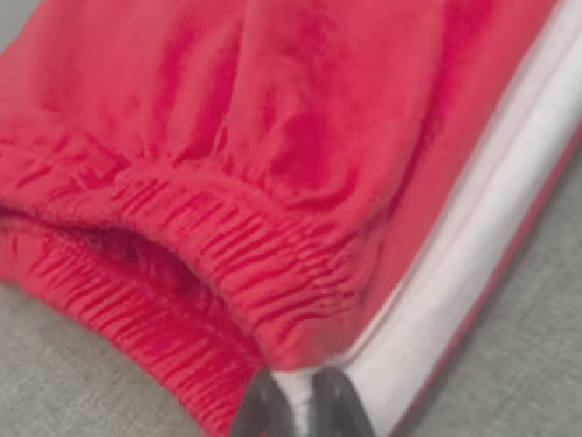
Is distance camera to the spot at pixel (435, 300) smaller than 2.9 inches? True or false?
false
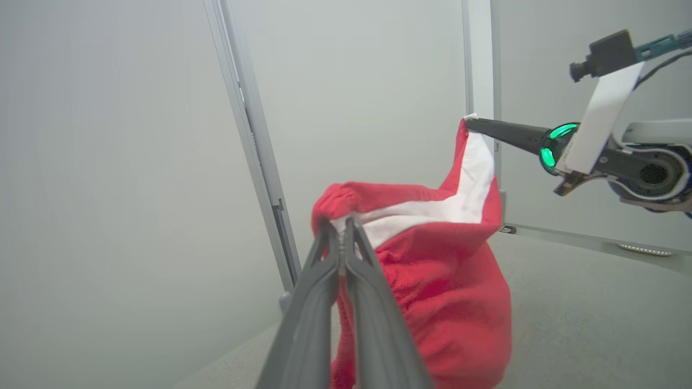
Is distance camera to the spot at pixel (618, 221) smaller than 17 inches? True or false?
false
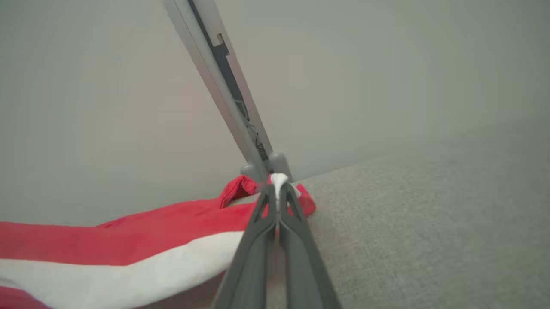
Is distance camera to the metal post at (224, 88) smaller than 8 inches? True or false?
false
